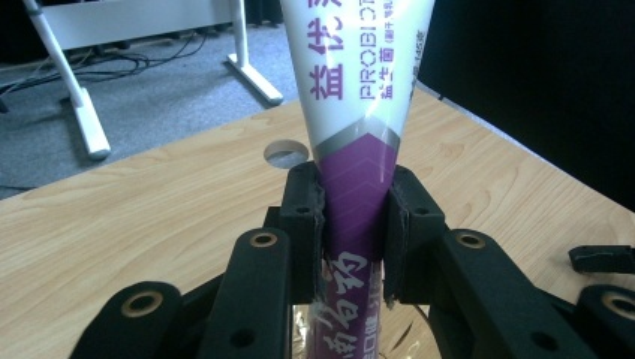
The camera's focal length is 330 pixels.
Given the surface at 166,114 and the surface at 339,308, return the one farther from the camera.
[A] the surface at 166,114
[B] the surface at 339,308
[A] the surface at 166,114
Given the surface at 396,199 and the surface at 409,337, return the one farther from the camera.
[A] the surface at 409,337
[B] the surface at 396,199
[A] the surface at 409,337
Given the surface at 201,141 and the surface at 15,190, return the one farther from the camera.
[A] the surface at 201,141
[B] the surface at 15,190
[B] the surface at 15,190
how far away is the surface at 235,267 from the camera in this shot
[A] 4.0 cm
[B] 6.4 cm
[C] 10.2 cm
[B] 6.4 cm
